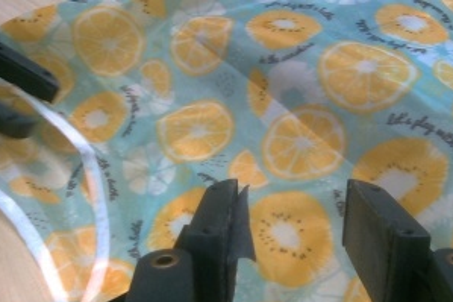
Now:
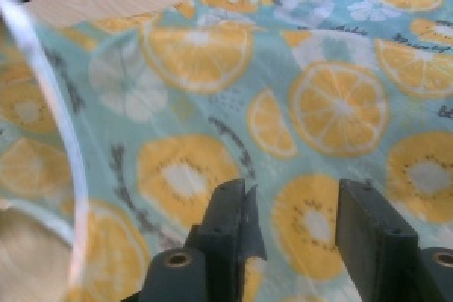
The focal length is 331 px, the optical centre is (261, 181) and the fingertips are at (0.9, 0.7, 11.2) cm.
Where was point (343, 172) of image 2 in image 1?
[311, 186]
